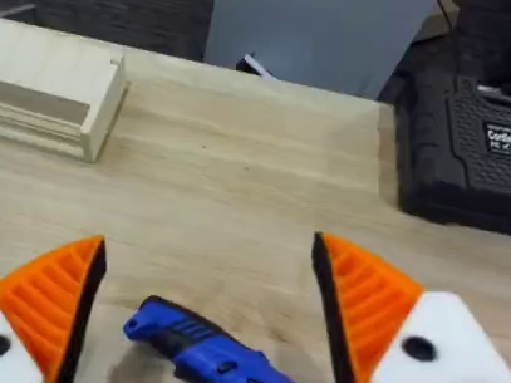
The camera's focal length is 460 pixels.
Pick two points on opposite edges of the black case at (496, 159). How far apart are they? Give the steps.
Actual span ≈ 14.6 cm
Opposite edges: (484, 228), (508, 98)
Span in the image = √((508 − 484)² + (228 − 98)²) = 132 px
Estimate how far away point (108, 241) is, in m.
0.45
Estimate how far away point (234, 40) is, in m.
1.58
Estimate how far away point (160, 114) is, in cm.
51.9
